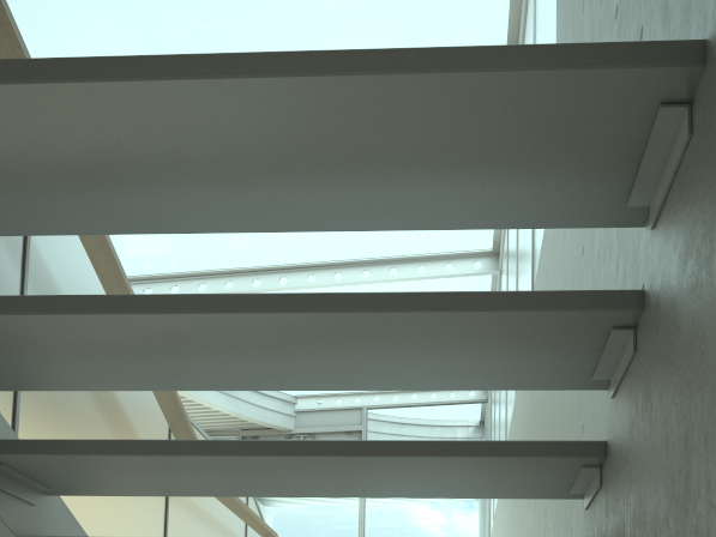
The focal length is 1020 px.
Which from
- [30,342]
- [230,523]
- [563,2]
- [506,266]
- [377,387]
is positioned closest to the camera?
[30,342]

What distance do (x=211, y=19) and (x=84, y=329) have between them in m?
5.88

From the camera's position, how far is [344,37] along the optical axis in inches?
314

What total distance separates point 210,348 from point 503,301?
629mm

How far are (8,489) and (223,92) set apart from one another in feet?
4.77

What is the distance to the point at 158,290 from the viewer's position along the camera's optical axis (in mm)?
11687

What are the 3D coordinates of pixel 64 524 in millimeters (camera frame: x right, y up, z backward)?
(-878, -736, -2976)

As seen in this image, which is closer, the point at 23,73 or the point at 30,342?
the point at 23,73

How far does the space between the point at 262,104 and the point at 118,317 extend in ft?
1.92

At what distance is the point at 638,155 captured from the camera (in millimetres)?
1764

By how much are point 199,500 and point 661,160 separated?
3.31 meters

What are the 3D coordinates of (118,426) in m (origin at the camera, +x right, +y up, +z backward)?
(-0.84, -0.53, -3.59)

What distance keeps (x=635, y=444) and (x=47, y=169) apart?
116 cm

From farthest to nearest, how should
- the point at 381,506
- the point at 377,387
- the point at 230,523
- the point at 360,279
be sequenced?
the point at 381,506 > the point at 360,279 > the point at 230,523 > the point at 377,387

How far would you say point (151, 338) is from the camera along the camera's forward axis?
2.15m

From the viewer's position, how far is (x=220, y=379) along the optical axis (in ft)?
7.80

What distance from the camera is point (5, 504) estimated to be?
2613 millimetres

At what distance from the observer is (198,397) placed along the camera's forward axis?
14.2 m

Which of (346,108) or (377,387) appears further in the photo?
(377,387)

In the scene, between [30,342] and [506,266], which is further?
[506,266]

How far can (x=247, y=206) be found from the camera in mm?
1967

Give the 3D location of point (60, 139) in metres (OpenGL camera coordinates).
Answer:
(-0.47, 0.19, -1.79)

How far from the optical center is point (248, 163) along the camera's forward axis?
1.83 m
